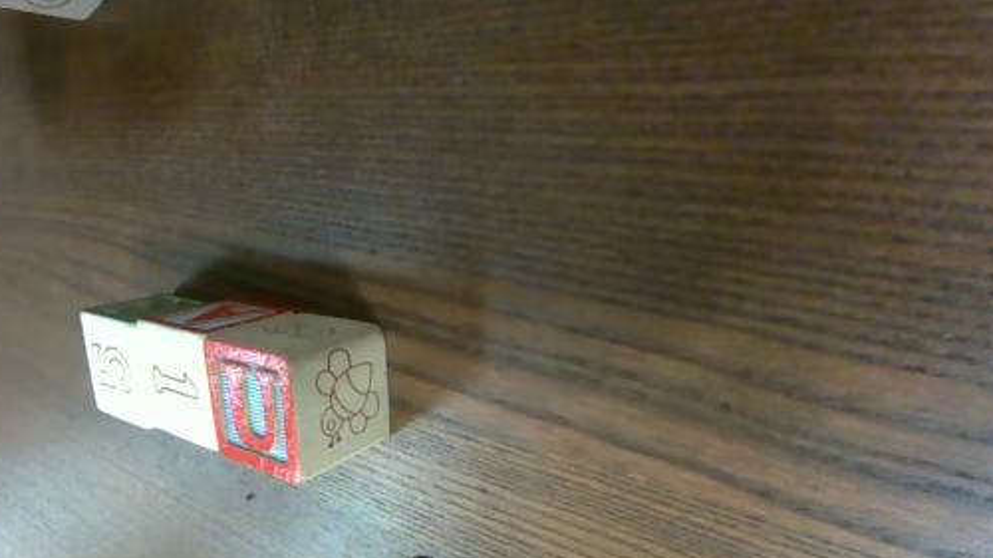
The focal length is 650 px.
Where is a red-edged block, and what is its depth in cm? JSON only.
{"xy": [251, 374], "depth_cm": 14.4}
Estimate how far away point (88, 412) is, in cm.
26.6
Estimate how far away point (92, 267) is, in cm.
23.6
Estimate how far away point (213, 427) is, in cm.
15.8
